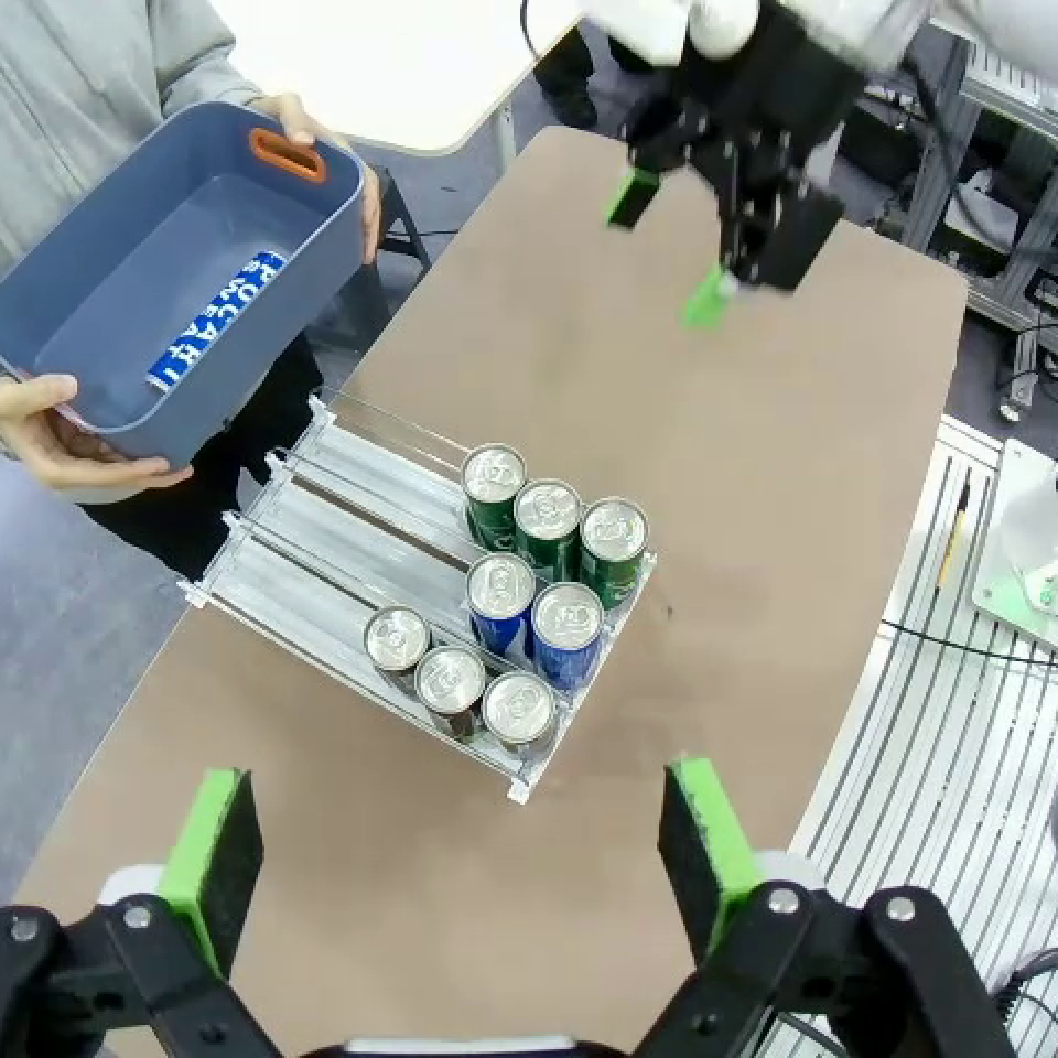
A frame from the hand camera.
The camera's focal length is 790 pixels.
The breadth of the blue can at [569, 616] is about 4.7 cm.
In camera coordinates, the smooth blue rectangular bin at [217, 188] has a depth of 65.2 cm.
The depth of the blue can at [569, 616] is 56.0 cm.
